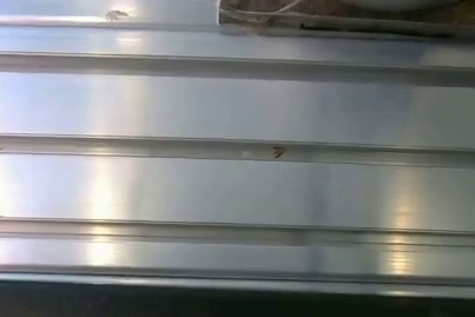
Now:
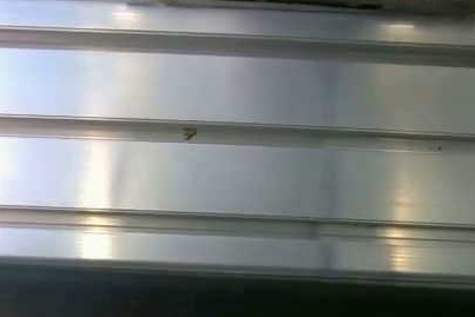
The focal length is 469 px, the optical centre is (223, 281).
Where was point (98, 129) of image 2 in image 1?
[193, 149]
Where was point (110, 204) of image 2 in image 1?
[205, 219]
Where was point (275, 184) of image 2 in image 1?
[357, 199]
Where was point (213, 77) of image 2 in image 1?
[300, 101]
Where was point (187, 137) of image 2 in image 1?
[276, 156]
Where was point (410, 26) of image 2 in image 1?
out of view
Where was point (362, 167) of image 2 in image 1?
[436, 184]
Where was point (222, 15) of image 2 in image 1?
[306, 44]
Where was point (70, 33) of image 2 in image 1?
[166, 60]
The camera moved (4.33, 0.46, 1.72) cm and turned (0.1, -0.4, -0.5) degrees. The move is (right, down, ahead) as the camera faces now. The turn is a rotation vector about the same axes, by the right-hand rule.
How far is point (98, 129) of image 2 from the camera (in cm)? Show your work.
In image 1: (193, 149)
Lens distortion: small
Corrected for the turn = (193, 149) rotated by (-0.1, 0.4, 0.5) degrees = (197, 150)
Parallax in x = 197 - 98 = 99 px
Pixels from centre = 197 - 223 = -26 px
Depth = (focal length * move right - pixels from centre * move ahead) / parallax = (469 * 4.33 - (-26) * 1.72) / 99 = (2030.77 - (-44.72)) / 99 = 2075.49 / 99 = 21.0 cm
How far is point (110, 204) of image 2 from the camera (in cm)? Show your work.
In image 1: (205, 219)
Lens distortion: small
Corrected for the turn = (205, 219) rotated by (-0.1, 0.4, 0.5) degrees = (209, 220)
Parallax in x = 209 - 110 = 99 px
Pixels from centre = 209 - 223 = -14 px
Depth = (focal length * move right - pixels from centre * move ahead) / parallax = (469 * 4.33 - (-14) * 1.72) / 99 = (2030.77 - (-24.08)) / 99 = 2054.85 / 99 = 20.8 cm
